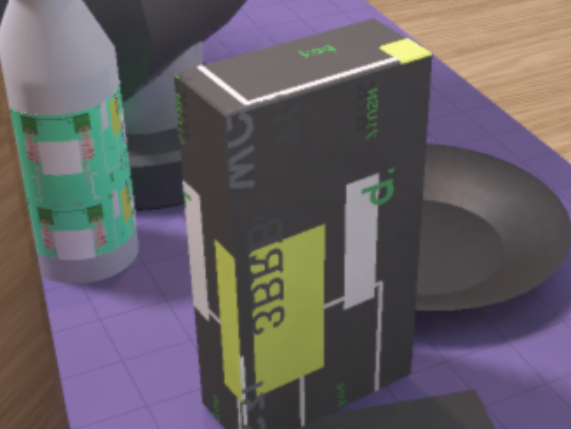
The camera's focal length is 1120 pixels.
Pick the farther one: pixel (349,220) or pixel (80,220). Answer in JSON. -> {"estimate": "pixel (80,220)"}
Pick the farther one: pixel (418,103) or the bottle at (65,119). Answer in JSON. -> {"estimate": "bottle at (65,119)"}
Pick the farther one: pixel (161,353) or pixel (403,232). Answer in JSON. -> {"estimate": "pixel (161,353)"}
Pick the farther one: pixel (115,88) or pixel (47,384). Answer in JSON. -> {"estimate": "pixel (115,88)"}
